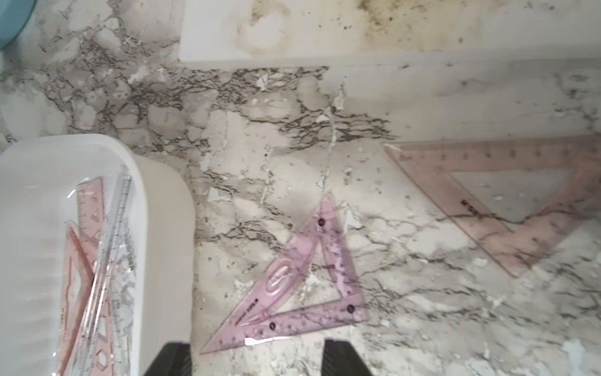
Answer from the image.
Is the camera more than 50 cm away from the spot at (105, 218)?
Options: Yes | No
No
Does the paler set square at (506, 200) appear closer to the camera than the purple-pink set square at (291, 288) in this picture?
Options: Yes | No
Yes
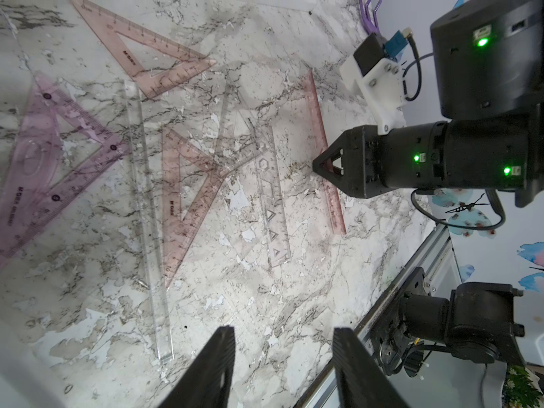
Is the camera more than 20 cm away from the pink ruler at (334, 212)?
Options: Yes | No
Yes
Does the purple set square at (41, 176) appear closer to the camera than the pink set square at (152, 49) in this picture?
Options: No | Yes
Yes
